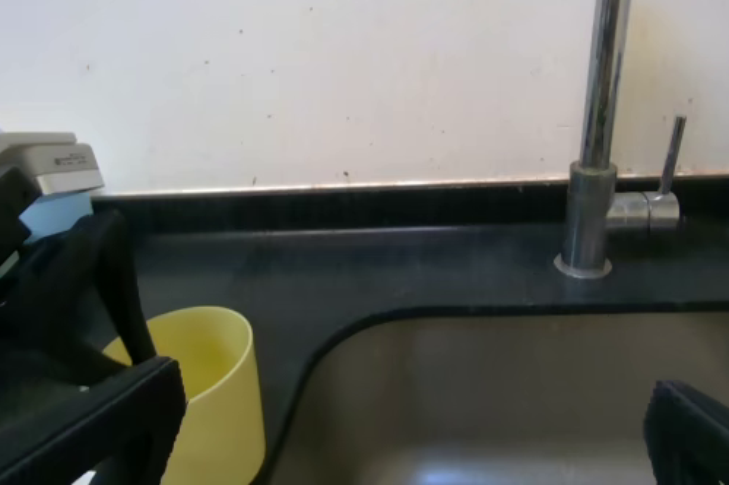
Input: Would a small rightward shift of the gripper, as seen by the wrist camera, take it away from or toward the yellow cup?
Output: Away from
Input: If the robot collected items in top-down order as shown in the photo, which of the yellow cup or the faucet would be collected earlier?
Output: The faucet
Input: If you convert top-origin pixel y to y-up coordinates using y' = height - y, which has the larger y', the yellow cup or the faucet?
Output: The faucet
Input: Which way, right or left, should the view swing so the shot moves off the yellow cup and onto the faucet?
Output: Right
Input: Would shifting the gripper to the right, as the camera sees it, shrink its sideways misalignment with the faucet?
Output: Yes
